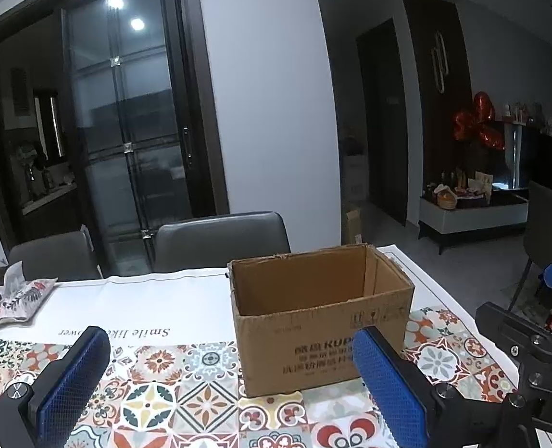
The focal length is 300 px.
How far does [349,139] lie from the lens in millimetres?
3672

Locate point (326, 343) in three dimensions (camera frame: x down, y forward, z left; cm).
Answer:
(14.7, 34.5, -6.6)

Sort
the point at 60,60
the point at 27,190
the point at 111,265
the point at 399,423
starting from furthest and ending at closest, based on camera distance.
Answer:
the point at 27,190 → the point at 111,265 → the point at 60,60 → the point at 399,423

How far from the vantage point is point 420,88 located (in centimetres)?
215.6

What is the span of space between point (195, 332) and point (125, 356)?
0.468 ft

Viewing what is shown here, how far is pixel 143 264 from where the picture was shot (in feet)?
5.501

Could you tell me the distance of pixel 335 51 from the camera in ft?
10.512

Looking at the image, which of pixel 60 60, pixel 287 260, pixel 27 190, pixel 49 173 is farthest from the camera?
pixel 49 173

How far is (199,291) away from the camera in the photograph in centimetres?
65.5

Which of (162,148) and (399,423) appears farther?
(162,148)

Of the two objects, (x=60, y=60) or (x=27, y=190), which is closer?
(x=60, y=60)

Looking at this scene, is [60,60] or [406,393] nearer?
[406,393]

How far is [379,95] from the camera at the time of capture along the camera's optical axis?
9.752ft

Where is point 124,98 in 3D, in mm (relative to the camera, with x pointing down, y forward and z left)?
(-697, 1336, 784)

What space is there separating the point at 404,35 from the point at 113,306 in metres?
2.919

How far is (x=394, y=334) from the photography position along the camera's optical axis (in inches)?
14.34

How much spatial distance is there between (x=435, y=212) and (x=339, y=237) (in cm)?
116.8

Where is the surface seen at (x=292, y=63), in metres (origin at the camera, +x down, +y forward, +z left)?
(-0.790, 1.310, -0.104)

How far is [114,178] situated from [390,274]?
154.0cm

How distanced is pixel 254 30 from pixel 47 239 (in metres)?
1.296

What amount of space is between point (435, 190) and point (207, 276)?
2.173m

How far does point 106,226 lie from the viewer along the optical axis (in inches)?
61.24

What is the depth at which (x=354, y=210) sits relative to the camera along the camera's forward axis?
5.393 feet
